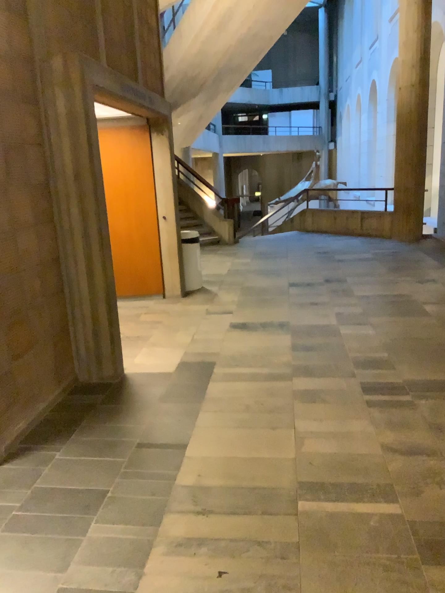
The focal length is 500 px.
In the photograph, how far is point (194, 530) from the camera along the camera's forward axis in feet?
6.93

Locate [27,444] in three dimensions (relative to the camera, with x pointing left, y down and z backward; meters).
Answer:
(1.10, 0.88, -2.83)

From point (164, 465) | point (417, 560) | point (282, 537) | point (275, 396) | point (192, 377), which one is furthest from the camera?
point (192, 377)

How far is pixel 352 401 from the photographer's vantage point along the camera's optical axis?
3174 mm

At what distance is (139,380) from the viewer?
3670mm

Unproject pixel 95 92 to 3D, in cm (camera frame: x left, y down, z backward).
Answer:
(94, -147, -368)

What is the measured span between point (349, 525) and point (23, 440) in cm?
187

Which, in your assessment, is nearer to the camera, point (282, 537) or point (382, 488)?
point (282, 537)

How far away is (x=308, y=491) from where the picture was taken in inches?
91.2

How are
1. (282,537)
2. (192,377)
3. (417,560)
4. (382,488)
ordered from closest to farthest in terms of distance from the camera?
1. (417,560)
2. (282,537)
3. (382,488)
4. (192,377)

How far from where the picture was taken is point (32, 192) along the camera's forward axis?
10.2 feet

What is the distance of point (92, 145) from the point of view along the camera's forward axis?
10.9ft

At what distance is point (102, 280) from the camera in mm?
3555

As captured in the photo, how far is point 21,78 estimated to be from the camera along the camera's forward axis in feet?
9.93

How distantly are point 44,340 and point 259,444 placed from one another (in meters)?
1.56

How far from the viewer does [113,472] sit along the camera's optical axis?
254cm

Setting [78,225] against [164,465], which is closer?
[164,465]

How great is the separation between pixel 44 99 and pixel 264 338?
256 centimetres

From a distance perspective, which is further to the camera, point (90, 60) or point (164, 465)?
point (90, 60)

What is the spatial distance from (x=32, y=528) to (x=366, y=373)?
7.84 ft

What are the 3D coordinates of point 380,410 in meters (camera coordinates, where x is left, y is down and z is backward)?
(-0.97, 0.73, -3.03)

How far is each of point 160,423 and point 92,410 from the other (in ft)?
1.68

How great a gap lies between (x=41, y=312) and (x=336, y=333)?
252 centimetres
